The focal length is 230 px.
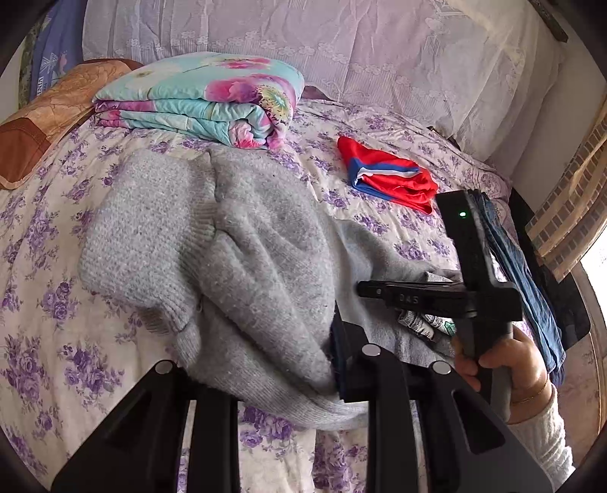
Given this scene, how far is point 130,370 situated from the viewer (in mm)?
133

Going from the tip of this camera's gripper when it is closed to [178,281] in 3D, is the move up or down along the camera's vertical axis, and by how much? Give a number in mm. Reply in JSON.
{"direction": "up", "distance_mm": 22}

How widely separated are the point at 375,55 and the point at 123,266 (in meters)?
0.837

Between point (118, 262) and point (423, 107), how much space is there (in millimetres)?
884

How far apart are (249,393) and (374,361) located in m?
0.046

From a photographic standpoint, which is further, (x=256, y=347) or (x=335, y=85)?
(x=335, y=85)

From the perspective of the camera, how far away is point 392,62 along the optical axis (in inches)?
20.93

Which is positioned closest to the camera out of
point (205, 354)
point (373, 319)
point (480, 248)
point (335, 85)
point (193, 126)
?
point (205, 354)

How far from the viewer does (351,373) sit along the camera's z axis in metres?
0.074

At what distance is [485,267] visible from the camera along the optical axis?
13.3 centimetres

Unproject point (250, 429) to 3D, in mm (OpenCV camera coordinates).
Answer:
(-38, 136, 135)

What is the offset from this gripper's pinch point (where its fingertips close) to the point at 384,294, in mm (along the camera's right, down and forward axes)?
(70, 2, 54)

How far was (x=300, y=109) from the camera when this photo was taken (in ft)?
2.019

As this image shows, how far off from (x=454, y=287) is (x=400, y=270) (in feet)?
0.378

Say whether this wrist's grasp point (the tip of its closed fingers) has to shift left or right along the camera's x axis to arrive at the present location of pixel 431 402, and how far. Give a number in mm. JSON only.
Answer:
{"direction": "right", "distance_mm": 44}

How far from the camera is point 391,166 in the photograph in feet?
1.603

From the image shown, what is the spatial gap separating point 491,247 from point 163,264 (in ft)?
2.510

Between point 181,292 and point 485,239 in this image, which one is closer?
point 181,292

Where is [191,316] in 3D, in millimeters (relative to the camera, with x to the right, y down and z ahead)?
(-43, 26, 81)

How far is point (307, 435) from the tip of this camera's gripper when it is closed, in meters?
0.120

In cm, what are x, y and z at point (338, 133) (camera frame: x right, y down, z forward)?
(10.5, -32.4, 59.0)

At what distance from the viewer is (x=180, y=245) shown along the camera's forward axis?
0.278 feet

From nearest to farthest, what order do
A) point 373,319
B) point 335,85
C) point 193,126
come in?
point 373,319 → point 193,126 → point 335,85

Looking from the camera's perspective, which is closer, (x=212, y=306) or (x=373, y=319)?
(x=212, y=306)

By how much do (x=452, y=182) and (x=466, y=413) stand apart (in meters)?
0.831

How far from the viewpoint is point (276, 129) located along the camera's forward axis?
1.220 feet

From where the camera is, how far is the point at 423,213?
1.558ft
